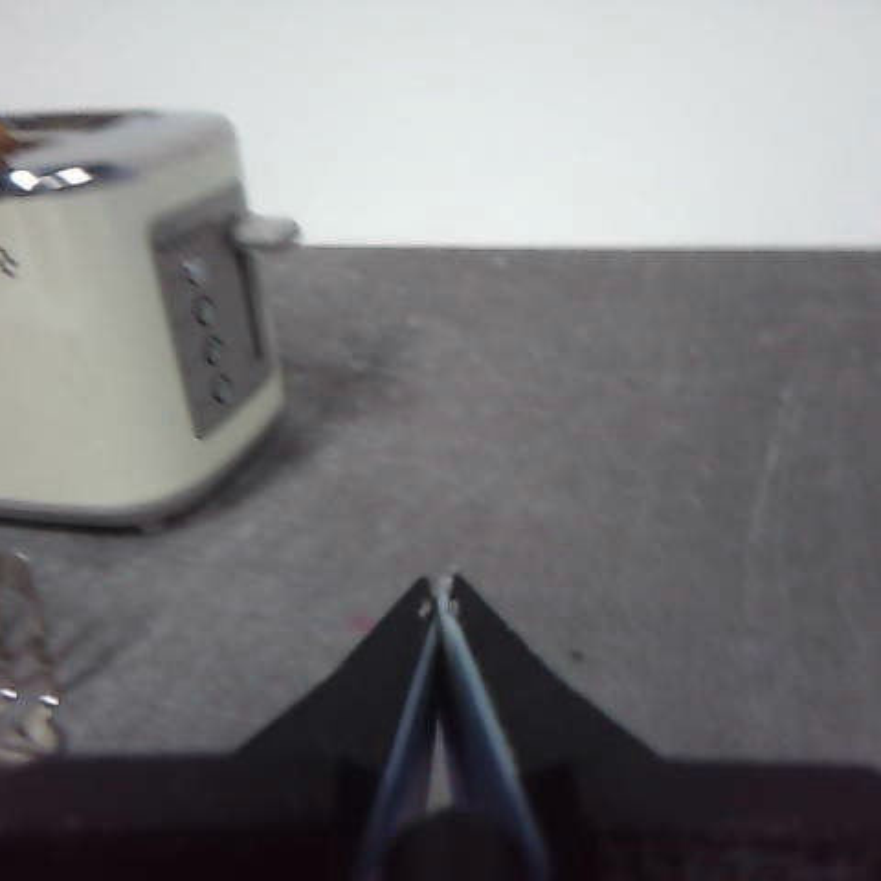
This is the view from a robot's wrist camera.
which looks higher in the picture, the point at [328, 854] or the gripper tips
The gripper tips
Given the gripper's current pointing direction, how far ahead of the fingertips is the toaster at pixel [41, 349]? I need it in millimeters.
240 mm
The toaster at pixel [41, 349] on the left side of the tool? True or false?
True
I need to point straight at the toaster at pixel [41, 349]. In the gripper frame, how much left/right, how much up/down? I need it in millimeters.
Left by 171 mm; down by 21 mm
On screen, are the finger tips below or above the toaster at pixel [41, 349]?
Below
